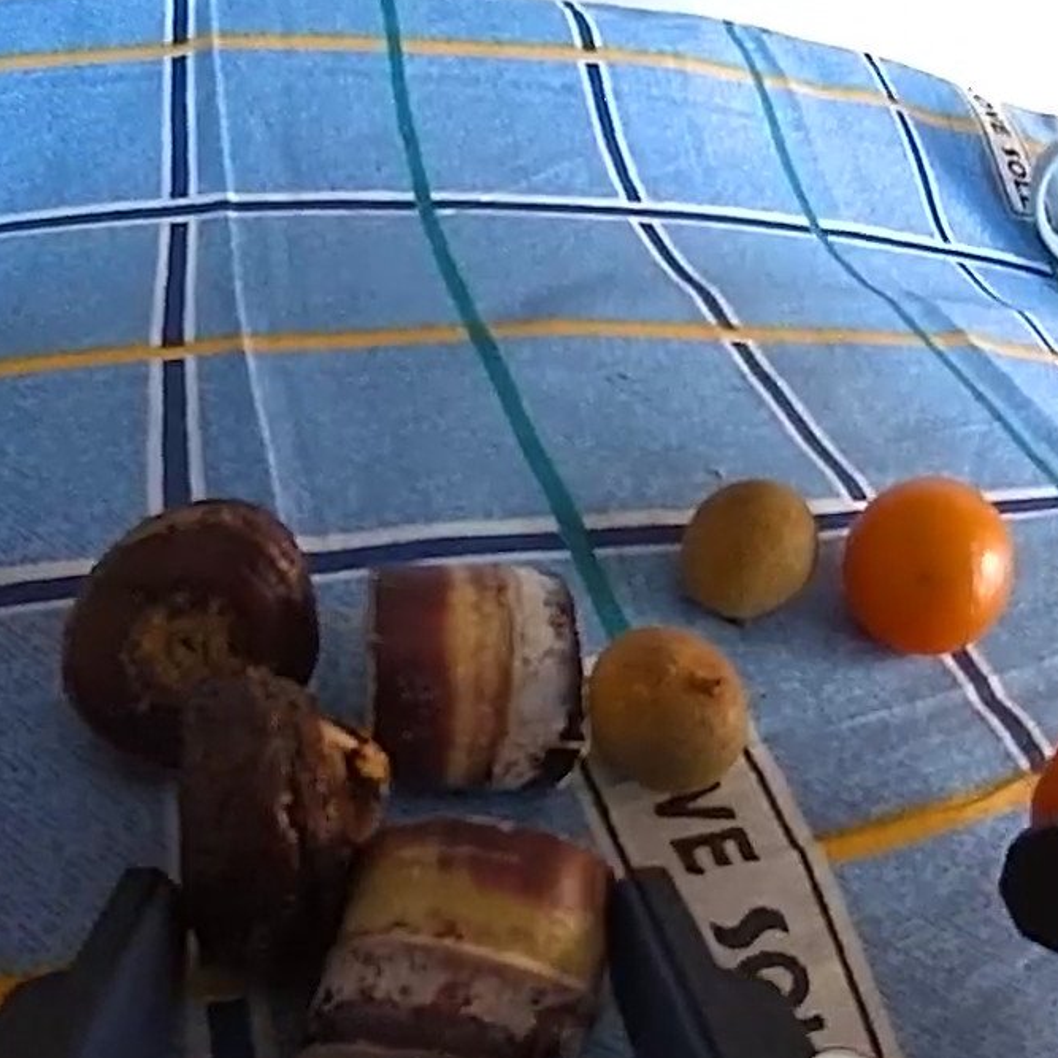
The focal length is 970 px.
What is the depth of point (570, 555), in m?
0.188
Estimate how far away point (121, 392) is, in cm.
21.4
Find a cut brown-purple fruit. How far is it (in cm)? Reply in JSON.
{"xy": [470, 950], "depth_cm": 9.8}
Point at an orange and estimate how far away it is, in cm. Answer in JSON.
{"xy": [928, 551], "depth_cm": 16.3}
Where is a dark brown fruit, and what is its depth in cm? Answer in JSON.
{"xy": [276, 793], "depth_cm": 10.8}
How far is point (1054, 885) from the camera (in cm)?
10.2
